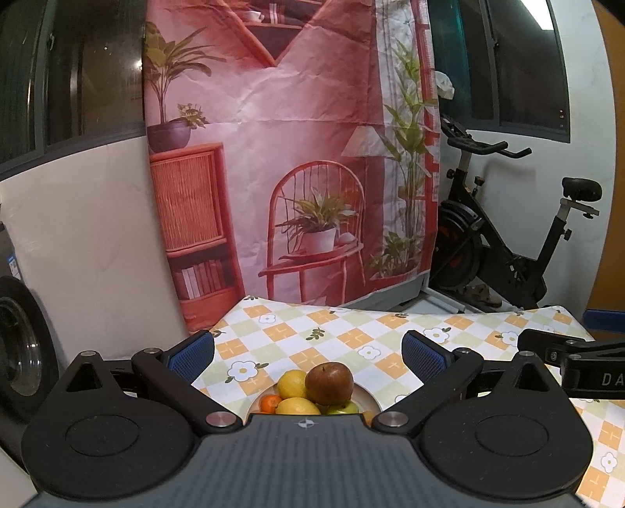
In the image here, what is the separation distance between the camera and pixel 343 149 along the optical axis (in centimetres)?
97.6

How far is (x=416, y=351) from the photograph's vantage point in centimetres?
11.5

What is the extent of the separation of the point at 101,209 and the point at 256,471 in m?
1.135

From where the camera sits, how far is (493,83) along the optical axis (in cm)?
121.2

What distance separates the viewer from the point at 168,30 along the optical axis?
55.1 centimetres

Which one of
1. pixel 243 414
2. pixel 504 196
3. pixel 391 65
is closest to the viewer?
pixel 243 414

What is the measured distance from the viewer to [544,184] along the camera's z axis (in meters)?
1.077

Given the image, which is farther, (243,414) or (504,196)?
(504,196)

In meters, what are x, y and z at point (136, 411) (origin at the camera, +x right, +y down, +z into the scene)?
(-0.042, 0.036, 0.056)

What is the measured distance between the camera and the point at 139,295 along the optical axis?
103.6 cm

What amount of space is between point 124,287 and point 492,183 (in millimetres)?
1897

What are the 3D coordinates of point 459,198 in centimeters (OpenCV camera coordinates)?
(78.9, -33.8, 132.7)

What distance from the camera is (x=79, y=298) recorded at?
898 mm

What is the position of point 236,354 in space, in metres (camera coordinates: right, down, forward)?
(-0.134, 0.174, 0.536)

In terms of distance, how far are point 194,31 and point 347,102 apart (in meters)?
0.577

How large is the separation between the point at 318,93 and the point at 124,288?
3.365ft

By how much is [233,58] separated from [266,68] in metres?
0.110

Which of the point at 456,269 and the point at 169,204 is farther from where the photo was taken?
the point at 456,269

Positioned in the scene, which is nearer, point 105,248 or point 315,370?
point 315,370

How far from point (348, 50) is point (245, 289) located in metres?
0.933

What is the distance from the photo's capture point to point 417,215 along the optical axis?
4.227ft

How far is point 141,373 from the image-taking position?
3.06 inches

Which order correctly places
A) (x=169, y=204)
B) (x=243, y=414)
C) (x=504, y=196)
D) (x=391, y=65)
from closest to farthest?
(x=243, y=414) → (x=169, y=204) → (x=391, y=65) → (x=504, y=196)
